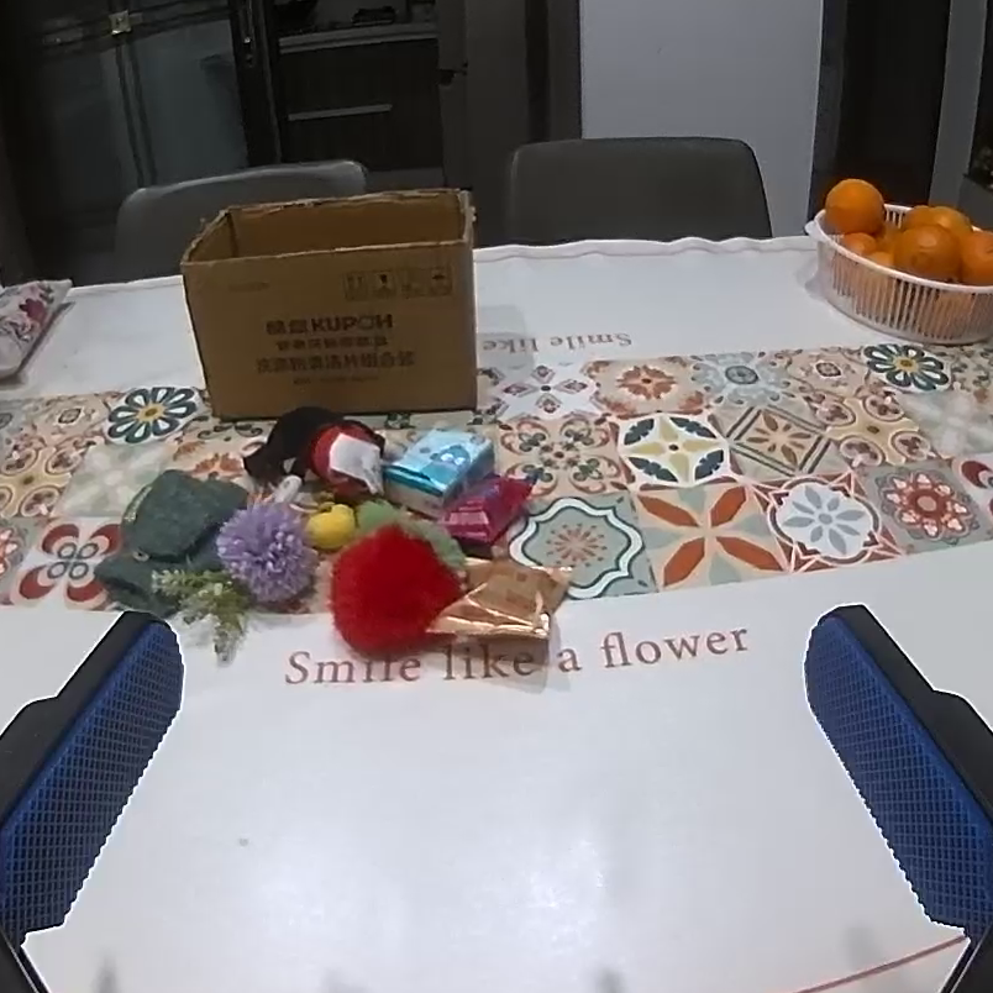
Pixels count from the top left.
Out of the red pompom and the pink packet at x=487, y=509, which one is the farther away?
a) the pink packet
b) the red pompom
a
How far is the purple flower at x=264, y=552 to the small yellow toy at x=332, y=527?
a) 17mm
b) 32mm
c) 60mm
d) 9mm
c
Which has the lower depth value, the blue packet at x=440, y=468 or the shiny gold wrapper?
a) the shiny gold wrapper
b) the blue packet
a
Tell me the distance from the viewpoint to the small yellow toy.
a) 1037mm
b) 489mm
b
